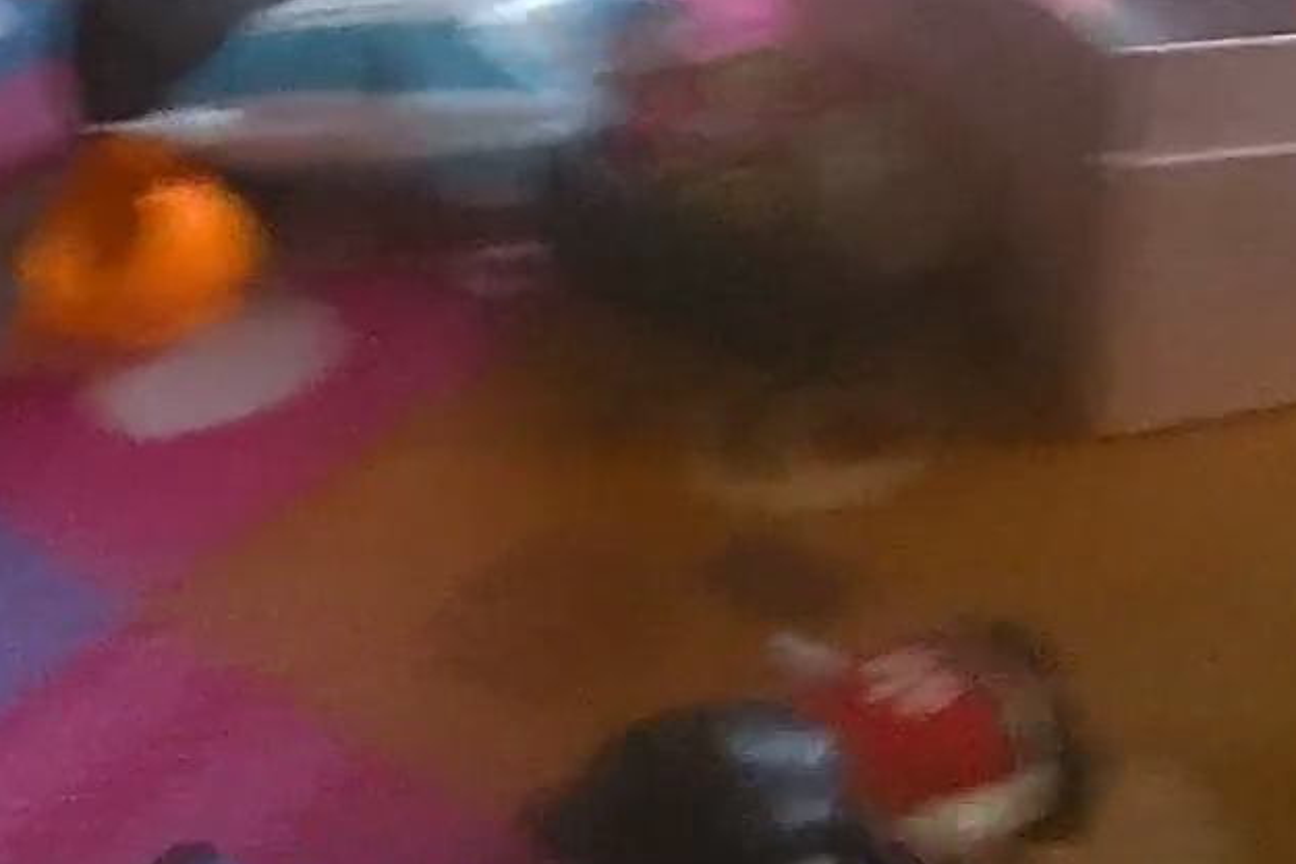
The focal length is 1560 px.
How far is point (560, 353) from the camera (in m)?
0.288
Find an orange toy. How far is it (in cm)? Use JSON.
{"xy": [139, 247], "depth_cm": 29.2}
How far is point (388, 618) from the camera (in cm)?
23.5
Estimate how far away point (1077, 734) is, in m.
0.198
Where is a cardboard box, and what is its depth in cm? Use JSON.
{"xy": [1234, 210], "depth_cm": 22.1}
